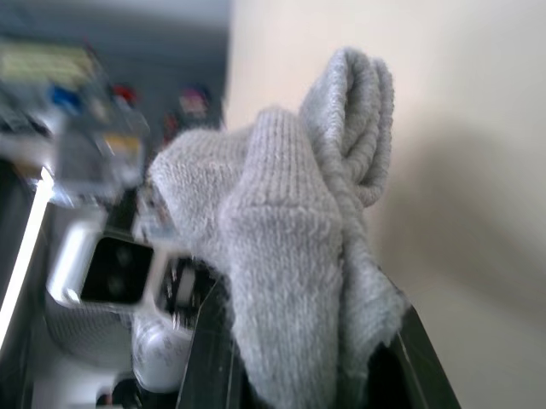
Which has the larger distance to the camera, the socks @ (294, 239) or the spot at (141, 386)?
The spot at (141, 386).
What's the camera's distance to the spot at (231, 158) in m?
0.080 meters.
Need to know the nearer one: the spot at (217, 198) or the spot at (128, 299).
The spot at (217, 198).
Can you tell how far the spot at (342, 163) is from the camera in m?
0.092 meters.
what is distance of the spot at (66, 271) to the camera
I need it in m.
0.186 meters.
